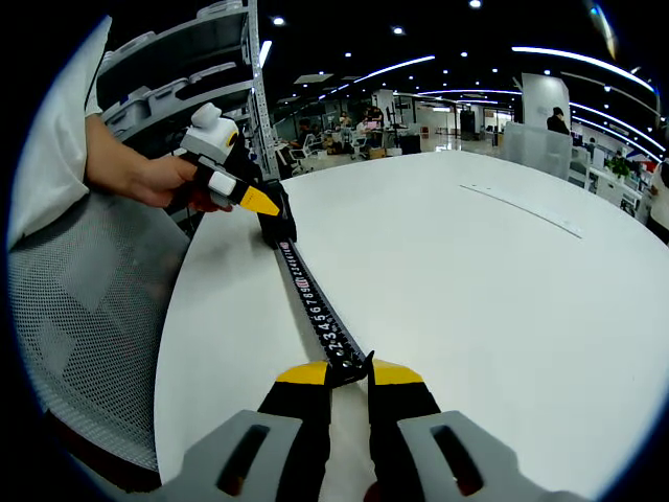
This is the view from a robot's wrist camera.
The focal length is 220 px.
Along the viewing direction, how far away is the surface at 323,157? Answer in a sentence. I'd estimate 489.1 cm.
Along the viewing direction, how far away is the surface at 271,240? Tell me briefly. Roughly 28.8 cm.
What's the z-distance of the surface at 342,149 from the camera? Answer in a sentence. Its depth is about 490.0 cm.
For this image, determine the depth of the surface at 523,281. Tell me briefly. Close to 17.6 cm.
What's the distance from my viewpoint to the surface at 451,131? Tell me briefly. 489.7 cm, roughly.
